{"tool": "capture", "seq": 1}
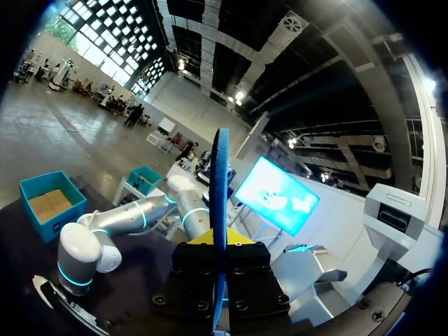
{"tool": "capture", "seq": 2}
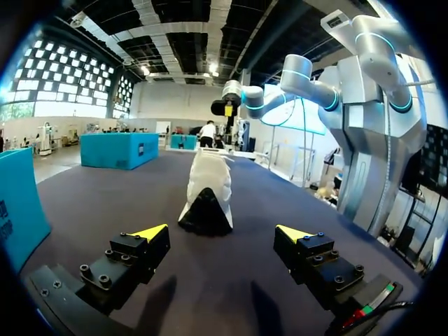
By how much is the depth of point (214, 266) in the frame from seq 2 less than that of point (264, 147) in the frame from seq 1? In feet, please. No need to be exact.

27 feet

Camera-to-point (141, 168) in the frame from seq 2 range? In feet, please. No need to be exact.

2 feet

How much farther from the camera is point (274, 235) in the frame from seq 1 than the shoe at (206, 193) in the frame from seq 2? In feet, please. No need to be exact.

9 feet

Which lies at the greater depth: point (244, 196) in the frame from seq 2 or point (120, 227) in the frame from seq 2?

point (244, 196) in the frame from seq 2

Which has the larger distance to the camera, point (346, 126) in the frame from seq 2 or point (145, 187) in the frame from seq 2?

point (346, 126) in the frame from seq 2

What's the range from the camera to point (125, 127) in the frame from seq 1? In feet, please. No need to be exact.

20 feet

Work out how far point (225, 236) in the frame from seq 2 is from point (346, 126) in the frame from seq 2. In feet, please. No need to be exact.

2 feet

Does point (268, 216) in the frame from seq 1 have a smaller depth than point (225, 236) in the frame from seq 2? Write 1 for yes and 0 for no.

0

